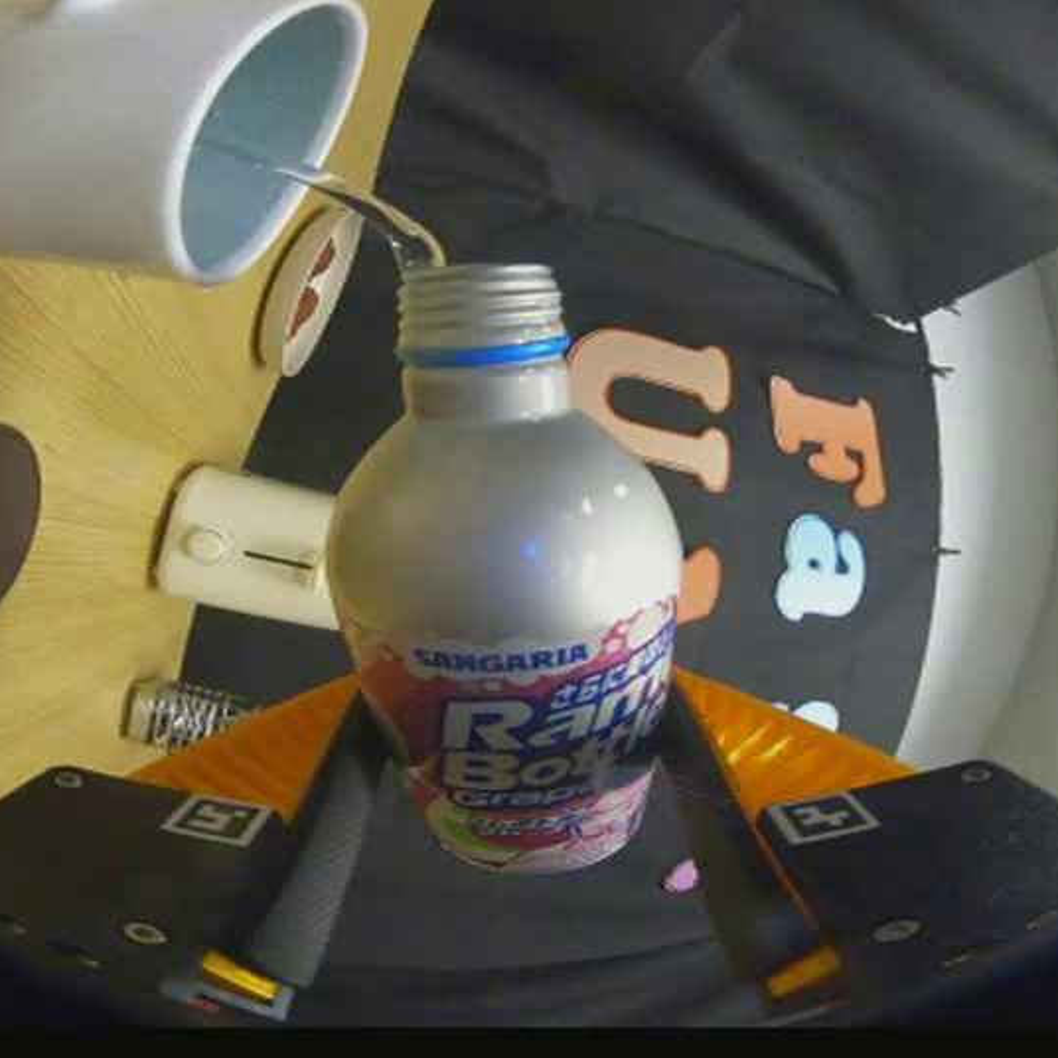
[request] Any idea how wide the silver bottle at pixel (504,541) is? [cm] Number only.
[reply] 6
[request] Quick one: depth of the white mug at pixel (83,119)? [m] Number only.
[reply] 0.06
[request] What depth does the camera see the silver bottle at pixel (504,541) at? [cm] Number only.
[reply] 9
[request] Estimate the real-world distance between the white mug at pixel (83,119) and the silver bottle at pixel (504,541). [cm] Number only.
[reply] 9
